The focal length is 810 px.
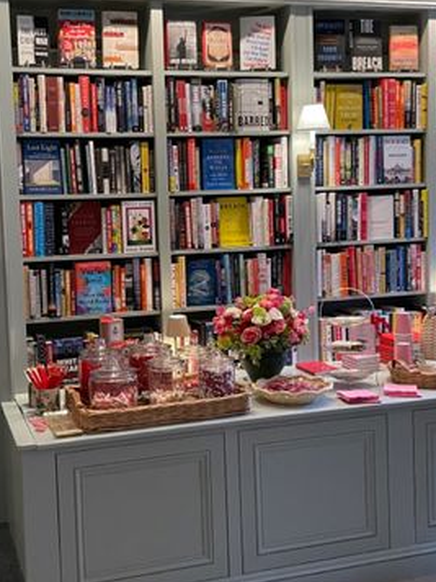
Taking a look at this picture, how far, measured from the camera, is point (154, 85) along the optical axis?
3.86 metres

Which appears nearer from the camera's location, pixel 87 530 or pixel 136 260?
pixel 87 530

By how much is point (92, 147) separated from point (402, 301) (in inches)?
76.7

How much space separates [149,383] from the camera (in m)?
3.08

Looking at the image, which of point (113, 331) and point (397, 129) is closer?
point (113, 331)

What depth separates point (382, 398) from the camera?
3269 mm

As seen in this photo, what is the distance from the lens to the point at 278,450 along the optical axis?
3068 mm

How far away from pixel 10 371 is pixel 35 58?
4.78 ft

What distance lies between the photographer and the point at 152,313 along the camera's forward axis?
157 inches

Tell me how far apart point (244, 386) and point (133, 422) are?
0.59 metres

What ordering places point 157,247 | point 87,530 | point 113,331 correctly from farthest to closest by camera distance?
point 157,247 > point 113,331 > point 87,530

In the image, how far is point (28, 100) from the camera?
3680mm

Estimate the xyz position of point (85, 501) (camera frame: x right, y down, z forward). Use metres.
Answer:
(-0.46, 0.73, 2.84)

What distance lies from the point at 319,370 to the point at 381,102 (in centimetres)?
161

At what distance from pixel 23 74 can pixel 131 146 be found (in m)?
0.60

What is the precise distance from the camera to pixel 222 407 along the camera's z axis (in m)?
3.03

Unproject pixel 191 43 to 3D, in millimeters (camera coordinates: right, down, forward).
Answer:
(-128, -1209, 3952)

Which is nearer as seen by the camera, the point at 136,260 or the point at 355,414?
the point at 355,414

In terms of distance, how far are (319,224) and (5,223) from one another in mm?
1659

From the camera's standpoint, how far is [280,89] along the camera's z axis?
162 inches

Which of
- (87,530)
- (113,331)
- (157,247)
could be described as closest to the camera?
(87,530)

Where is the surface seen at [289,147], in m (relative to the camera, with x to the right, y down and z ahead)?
(0.36, -0.72, 4.12)

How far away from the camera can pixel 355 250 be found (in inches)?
172
